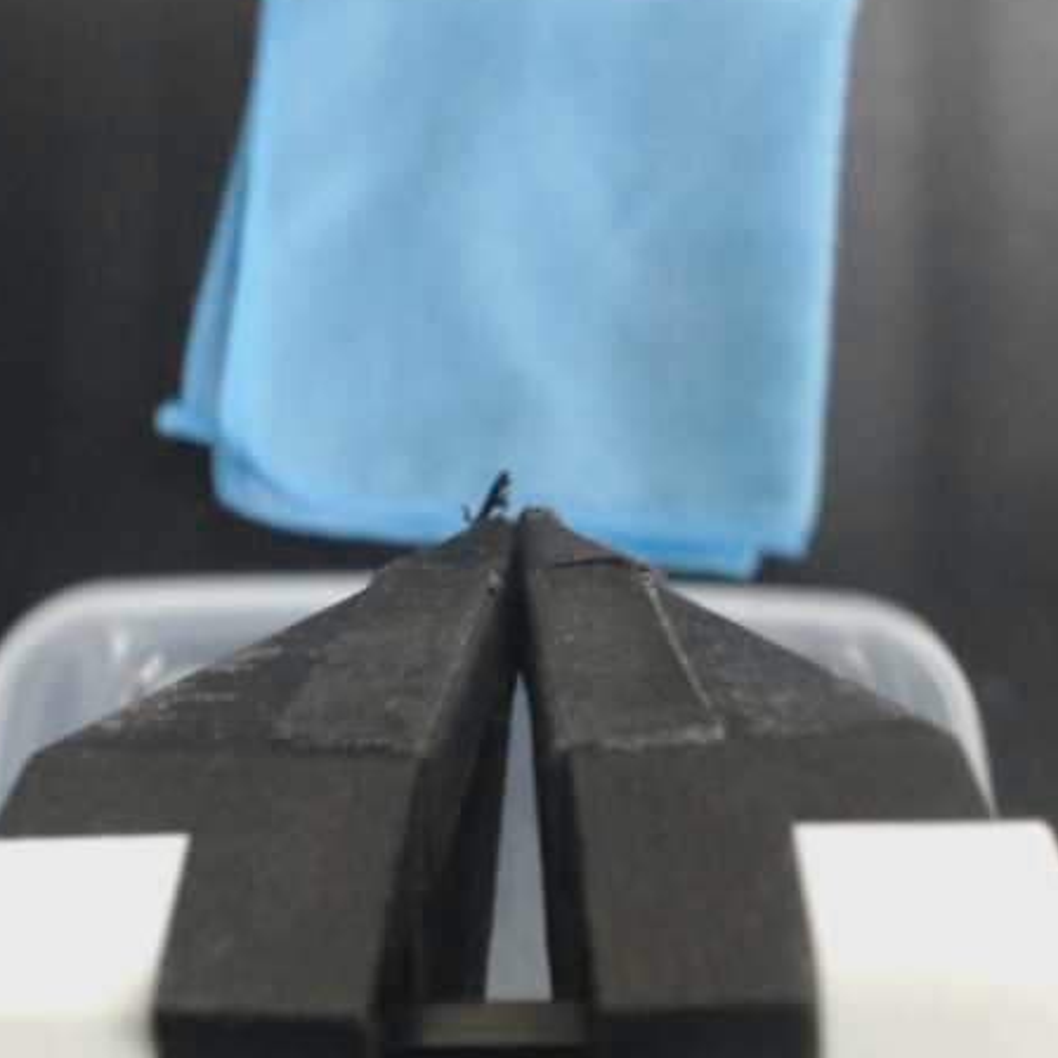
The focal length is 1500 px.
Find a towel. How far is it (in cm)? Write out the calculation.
Position in the image: (530, 237)
Edge pixels: (220, 218), (833, 282)
Apparent size = sqrt((833 - 220)^2 + (282 - 218)^2) = 616 px
Physical size: about 15.0 cm
Depth = focal length * physical size / apparent size = 1500 * 15.0 / 616 = 36.5 cm
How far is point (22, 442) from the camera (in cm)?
35.5
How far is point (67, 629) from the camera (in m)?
0.302
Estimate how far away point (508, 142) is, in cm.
36.0
